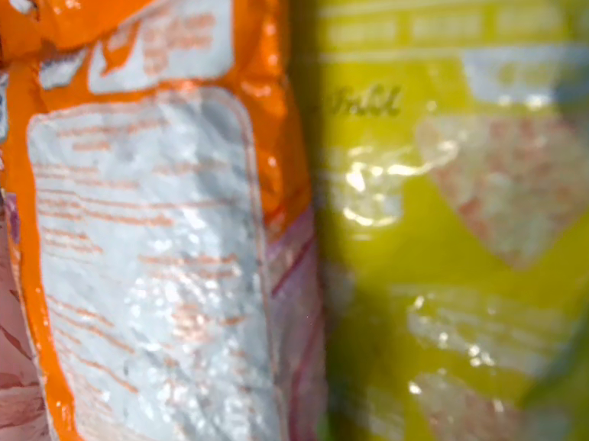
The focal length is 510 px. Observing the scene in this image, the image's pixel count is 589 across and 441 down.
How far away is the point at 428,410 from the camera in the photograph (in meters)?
0.07

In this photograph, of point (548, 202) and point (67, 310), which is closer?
point (548, 202)

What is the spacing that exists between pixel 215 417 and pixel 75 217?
3.8 centimetres

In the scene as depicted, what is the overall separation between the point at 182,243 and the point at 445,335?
0.04 m

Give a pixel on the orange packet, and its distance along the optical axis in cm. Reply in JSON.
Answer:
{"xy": [156, 261], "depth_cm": 7.0}

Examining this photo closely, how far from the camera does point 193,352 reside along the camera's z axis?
6.9cm

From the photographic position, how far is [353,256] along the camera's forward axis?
0.06 meters

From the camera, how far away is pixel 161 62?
6.5 cm

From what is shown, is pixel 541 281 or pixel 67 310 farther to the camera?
pixel 67 310

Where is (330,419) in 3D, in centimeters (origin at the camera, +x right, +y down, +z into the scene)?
(0.5, 2.8, 7.6)

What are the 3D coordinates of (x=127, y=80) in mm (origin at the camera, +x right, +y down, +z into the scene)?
(-23, -18, 71)

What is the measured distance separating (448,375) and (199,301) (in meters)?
0.03

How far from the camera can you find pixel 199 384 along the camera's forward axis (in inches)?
2.74

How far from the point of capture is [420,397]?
2.56 inches

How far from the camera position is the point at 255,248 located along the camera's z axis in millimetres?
63

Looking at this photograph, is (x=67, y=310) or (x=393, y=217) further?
(x=67, y=310)

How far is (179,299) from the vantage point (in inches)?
2.70

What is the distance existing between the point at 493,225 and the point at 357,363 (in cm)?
2.6
